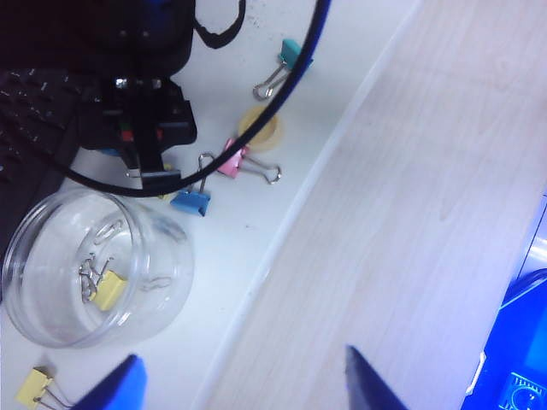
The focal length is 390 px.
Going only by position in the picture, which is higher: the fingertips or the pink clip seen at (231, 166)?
The pink clip seen at (231, 166).
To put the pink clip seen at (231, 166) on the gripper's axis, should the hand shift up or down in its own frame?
Down.
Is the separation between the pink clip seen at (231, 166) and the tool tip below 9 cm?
No.
